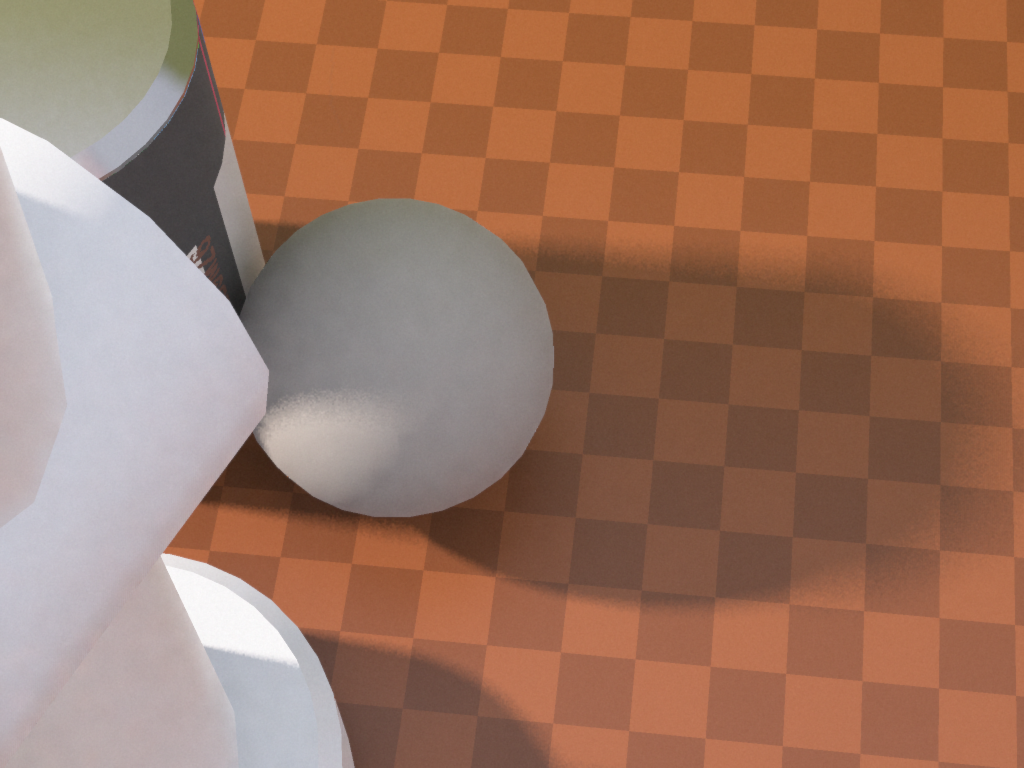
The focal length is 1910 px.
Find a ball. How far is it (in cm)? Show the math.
Pixel: (398, 357)
Edge pixels: (380, 199), (419, 514)
Apparent span = sqrt((419 - 380)^2 + (514 - 199)^2) = 317 px
Actual span ≈ 6.4 cm
Depth = focal length * actual span / apparent span = 1910 * 6.4 / 317 = 38.6 cm
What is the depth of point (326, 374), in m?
0.369
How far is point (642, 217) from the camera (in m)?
0.455
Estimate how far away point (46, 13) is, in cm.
34.9
